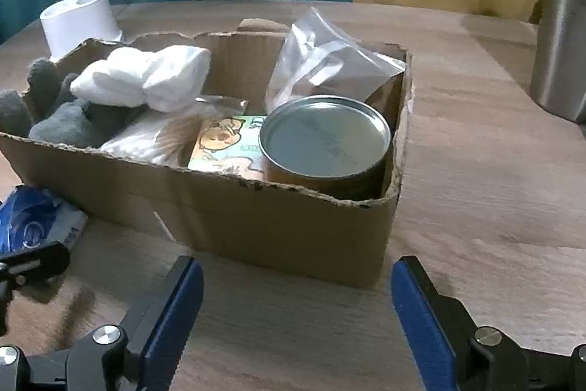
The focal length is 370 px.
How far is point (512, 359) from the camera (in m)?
0.06
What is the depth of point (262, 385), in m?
0.14
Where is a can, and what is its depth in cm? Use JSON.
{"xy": [320, 142], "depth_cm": 15.2}
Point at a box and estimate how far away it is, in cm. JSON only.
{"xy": [256, 222], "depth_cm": 15.0}
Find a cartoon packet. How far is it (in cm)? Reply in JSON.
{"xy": [226, 148], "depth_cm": 21.0}
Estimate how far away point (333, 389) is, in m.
0.14
